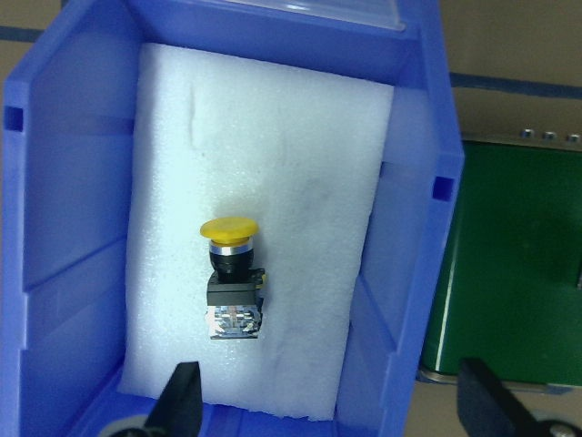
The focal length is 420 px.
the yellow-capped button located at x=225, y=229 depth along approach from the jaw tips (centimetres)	11
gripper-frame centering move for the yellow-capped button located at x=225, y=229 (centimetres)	left 6; up 4
